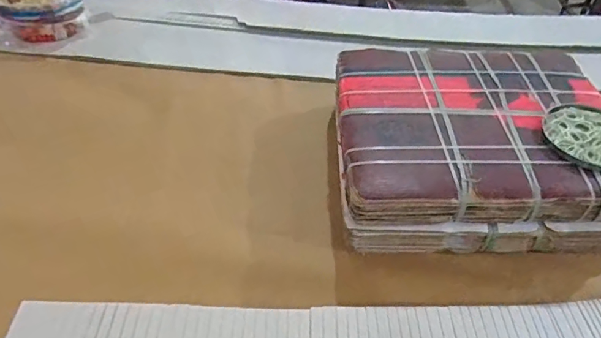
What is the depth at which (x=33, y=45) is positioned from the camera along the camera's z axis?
4.102 feet

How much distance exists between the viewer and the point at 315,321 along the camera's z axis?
70.9 cm

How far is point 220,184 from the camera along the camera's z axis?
0.88m

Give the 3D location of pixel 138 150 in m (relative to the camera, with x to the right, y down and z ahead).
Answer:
(-0.295, -0.032, 0.915)

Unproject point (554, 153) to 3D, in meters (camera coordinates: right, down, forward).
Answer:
(0.430, -0.025, 0.769)

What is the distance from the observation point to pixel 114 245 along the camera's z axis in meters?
0.85

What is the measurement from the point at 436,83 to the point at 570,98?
263 mm

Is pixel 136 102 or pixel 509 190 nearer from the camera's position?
pixel 509 190

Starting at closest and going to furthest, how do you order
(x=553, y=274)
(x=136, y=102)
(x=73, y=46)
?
(x=553, y=274) < (x=136, y=102) < (x=73, y=46)

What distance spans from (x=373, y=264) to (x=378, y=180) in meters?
0.17

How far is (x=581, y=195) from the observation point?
720 millimetres

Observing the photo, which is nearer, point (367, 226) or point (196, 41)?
point (367, 226)

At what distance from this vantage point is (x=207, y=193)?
0.87 m

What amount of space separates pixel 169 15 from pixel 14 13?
35.7cm

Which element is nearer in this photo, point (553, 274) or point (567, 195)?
point (567, 195)

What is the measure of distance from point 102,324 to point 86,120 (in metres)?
0.53

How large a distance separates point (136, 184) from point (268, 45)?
0.61m

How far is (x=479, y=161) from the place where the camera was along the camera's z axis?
2.515 feet

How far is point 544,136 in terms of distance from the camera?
800mm

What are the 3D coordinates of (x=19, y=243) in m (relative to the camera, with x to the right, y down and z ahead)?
(-0.464, 0.126, 0.837)

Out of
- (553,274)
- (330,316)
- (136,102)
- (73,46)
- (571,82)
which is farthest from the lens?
(73,46)

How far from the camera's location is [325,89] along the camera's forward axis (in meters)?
1.21

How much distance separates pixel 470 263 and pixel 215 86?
0.71m
